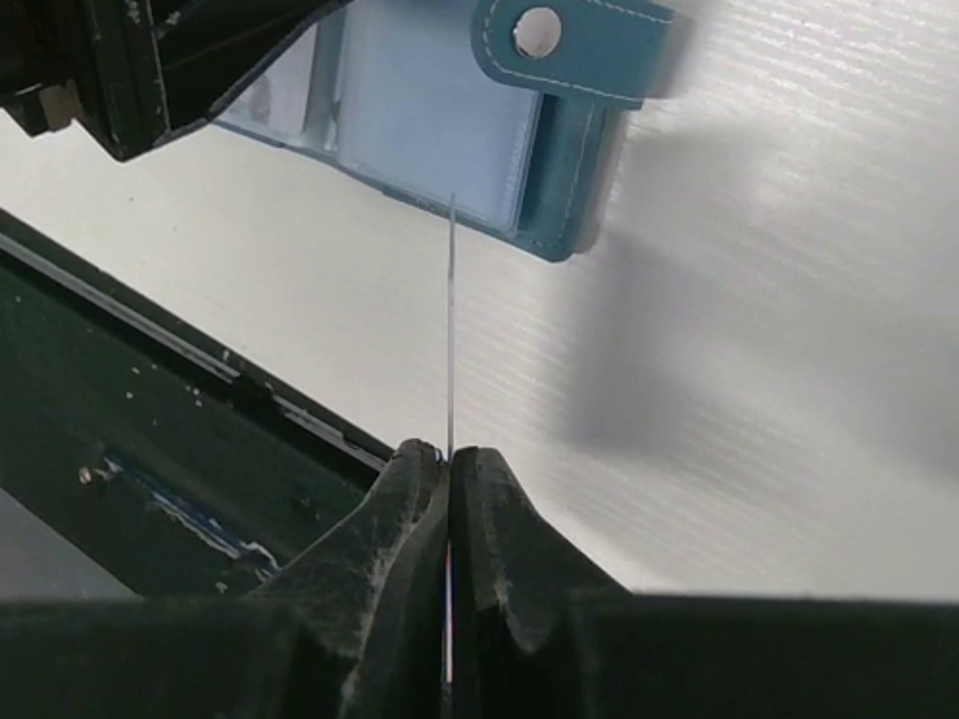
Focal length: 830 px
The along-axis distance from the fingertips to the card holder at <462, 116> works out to 9.3 cm.
